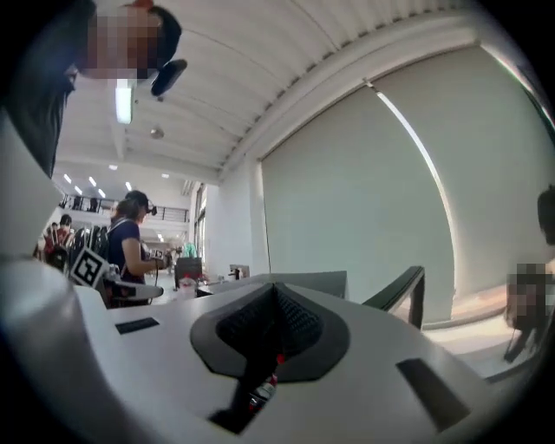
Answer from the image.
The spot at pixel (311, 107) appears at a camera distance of 118 cm.
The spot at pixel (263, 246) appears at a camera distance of 168 cm.
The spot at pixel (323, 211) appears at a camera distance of 115 cm.
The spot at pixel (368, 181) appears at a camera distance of 88 cm.
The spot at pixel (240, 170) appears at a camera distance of 204 cm.
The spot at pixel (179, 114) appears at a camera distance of 123 cm.
